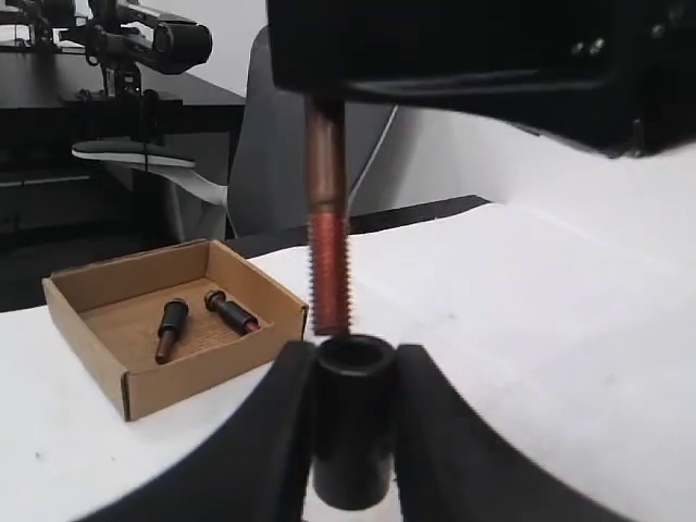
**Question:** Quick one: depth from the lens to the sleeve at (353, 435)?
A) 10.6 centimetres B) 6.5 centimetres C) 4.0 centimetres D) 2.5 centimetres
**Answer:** A) 10.6 centimetres

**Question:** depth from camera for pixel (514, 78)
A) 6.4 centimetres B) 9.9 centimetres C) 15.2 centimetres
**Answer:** B) 9.9 centimetres

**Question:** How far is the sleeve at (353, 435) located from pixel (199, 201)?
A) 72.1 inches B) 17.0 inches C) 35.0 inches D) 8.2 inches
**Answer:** A) 72.1 inches

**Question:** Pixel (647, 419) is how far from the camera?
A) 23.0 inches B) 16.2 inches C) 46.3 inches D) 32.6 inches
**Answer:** B) 16.2 inches

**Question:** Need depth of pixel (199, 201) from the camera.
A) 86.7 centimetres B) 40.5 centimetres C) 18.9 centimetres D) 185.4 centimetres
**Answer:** D) 185.4 centimetres

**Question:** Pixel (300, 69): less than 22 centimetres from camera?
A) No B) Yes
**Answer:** B) Yes

